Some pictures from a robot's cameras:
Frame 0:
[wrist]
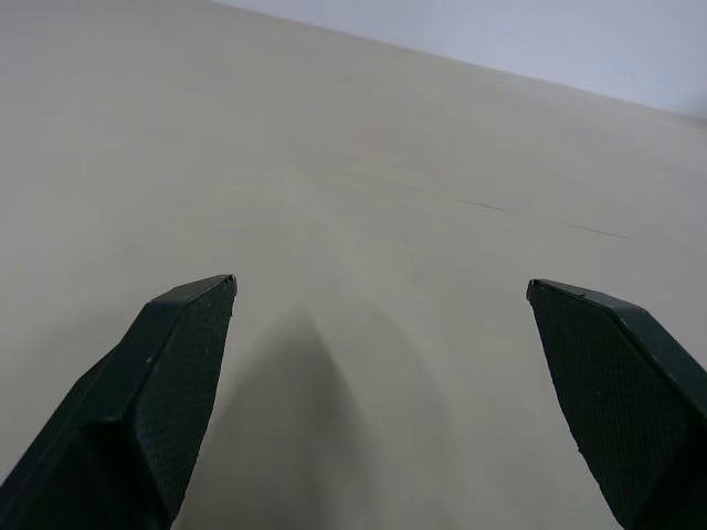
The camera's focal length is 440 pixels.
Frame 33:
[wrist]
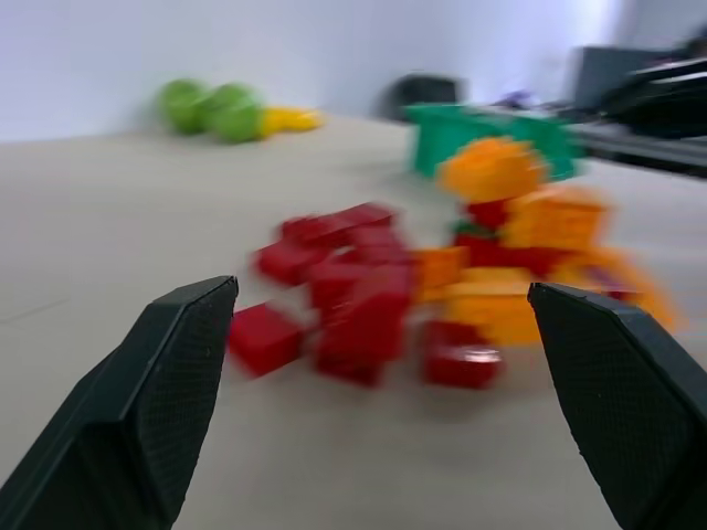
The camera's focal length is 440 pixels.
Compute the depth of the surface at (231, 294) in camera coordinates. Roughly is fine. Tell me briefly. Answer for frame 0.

Around 10 cm.

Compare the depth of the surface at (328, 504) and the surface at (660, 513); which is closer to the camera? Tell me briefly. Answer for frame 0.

The surface at (660, 513).

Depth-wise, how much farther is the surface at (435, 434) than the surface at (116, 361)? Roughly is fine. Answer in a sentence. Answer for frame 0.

The gap is 5 cm.

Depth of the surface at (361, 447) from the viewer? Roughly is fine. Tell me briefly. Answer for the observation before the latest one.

About 11 cm.

